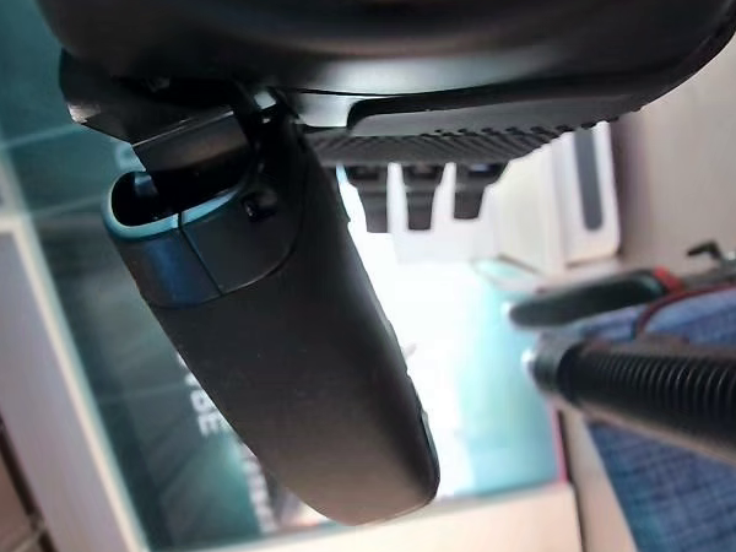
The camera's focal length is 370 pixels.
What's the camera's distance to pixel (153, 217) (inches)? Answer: 2.4 in
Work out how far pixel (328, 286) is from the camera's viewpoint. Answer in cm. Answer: 6.4 cm
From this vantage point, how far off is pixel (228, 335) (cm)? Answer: 6.4 cm
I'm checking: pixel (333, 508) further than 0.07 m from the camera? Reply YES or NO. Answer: YES
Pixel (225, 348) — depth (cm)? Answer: 6.5 cm
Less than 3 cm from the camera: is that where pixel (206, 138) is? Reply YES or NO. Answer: NO
